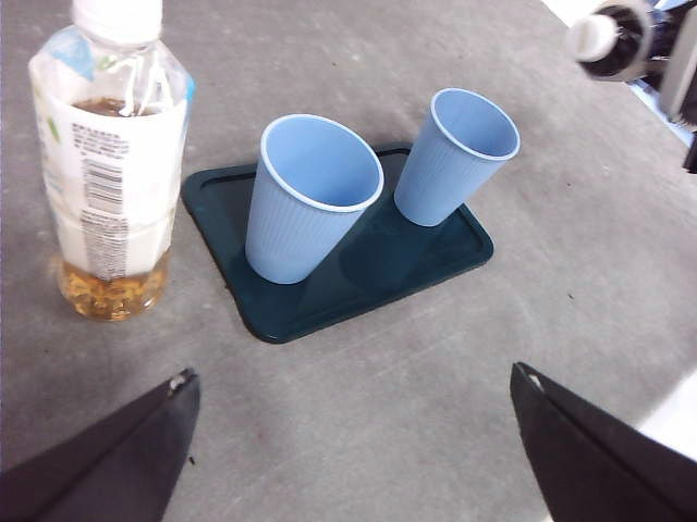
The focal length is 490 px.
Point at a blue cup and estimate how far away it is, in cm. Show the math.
Position in the image: (431, 179)
Opposite edges: (394, 198), (496, 105)
Apparent size = √((496 - 394)² + (198 - 105)²) = 138 px
True size ≈ 12.2 cm
Depth = focal length × true size / apparent size = 490 × 12.2 / 138 = 43.3 cm
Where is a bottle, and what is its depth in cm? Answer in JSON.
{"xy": [112, 92], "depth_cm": 19.6}
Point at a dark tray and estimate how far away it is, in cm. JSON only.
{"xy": [390, 258], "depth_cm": 43.6}
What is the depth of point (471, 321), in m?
0.436
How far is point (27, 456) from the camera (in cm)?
26.4
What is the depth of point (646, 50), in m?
0.365
